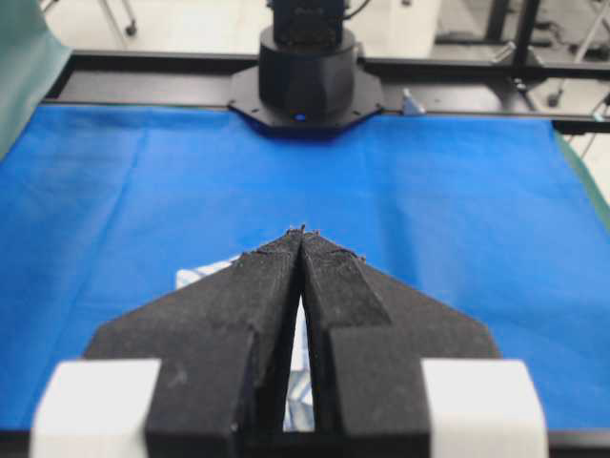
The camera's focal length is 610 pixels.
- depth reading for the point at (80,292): 53.0 cm
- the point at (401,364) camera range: 8.7 cm
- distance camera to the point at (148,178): 69.2 cm
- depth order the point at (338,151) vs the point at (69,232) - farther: The point at (338,151)
